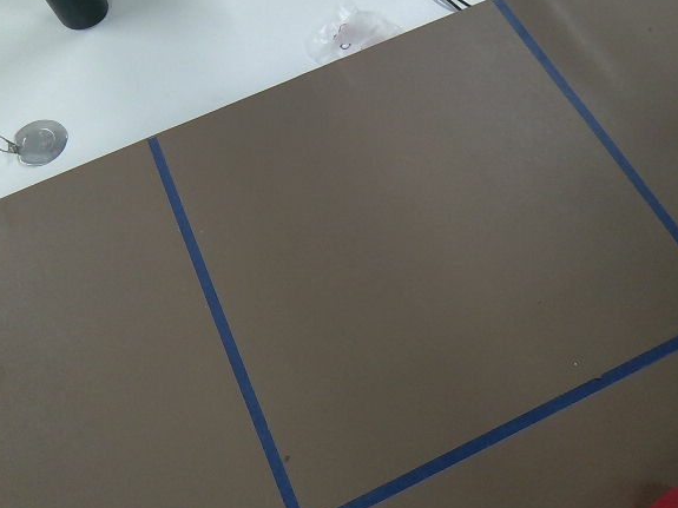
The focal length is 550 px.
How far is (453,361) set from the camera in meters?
0.461

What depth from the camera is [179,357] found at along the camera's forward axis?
0.480 metres

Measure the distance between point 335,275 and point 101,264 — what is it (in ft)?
0.725

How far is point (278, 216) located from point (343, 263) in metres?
0.080

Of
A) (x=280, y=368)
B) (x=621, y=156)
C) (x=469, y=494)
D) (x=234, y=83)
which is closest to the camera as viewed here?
(x=469, y=494)

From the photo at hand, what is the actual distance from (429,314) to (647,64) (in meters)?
0.352

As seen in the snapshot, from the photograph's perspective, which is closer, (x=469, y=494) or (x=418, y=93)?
(x=469, y=494)

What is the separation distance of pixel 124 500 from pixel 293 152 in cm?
34.4

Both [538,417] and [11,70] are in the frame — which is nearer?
[538,417]

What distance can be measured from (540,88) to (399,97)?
14.4cm

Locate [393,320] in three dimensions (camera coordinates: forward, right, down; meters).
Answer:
(0.479, 0.048, 0.058)

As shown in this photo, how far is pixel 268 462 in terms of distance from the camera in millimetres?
442

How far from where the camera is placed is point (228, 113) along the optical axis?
0.573 metres

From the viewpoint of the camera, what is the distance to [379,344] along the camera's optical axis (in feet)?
1.547

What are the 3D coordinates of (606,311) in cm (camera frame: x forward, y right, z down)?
(46.7, 23.1, 5.0)

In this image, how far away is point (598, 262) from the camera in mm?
484

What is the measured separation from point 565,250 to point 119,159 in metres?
0.443

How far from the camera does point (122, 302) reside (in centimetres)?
50.4

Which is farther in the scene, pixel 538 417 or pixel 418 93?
pixel 418 93

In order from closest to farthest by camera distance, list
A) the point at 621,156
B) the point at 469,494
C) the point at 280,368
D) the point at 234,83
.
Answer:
the point at 469,494, the point at 280,368, the point at 621,156, the point at 234,83

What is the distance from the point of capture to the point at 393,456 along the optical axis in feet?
1.433

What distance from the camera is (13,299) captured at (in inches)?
20.19

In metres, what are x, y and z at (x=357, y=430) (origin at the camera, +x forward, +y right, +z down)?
(0.446, 0.015, 0.145)
